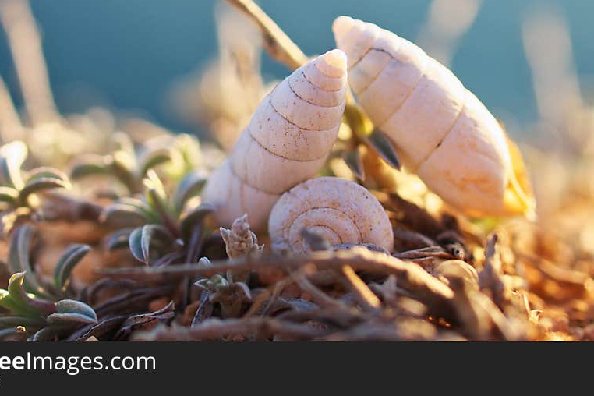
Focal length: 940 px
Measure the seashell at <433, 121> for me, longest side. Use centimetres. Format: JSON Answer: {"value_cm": 2.1}
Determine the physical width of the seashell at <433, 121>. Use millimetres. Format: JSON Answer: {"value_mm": 7}
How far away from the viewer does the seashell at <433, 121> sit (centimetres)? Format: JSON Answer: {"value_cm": 7.3}
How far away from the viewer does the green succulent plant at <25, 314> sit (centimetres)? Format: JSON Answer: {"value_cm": 7.3}
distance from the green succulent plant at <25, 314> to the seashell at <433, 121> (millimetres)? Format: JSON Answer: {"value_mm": 35}
